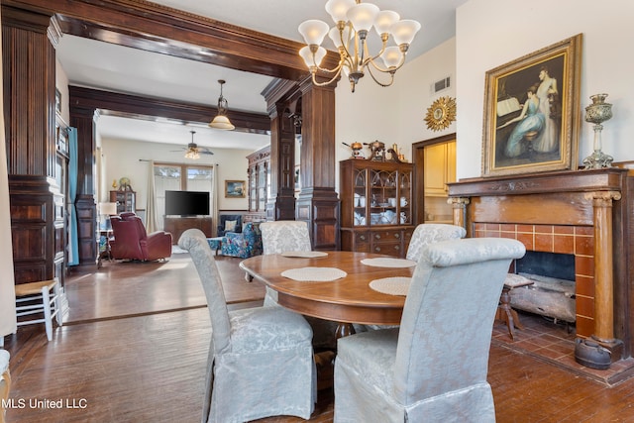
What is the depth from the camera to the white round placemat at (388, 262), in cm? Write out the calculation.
Edges: (360, 261), (415, 264)
Physical size across the line of sight ~ 36.9 cm
Size in the image = sqrt((415 - 360)**2 + (264 - 261)**2) = 55 px
Focal length ~ 330 px
Depth = focal length * physical size / size in the image = 330 * 36.9 / 55 = 221.4 cm
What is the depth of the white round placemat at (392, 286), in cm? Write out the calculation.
Edges: (369, 284), (409, 287)
Physical size across the line of sight ~ 19.1 cm
Size in the image = sqrt((409 - 369)**2 + (287 - 284)**2) = 40 px
Depth = focal length * physical size / size in the image = 330 * 19.1 / 40 = 157.6 cm
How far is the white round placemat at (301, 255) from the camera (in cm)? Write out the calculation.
Edges: (280, 255), (328, 253)
Physical size across the line of sight ~ 36.8 cm
Size in the image = sqrt((328 - 280)**2 + (255 - 253)**2) = 48 px
Depth = focal length * physical size / size in the image = 330 * 36.8 / 48 = 253.0 cm
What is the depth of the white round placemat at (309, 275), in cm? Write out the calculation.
Edges: (280, 274), (346, 274)
Physical size across the line of sight ~ 36.0 cm
Size in the image = 346 - 280 = 66 px
Depth = focal length * physical size / size in the image = 330 * 36.0 / 66 = 180.0 cm
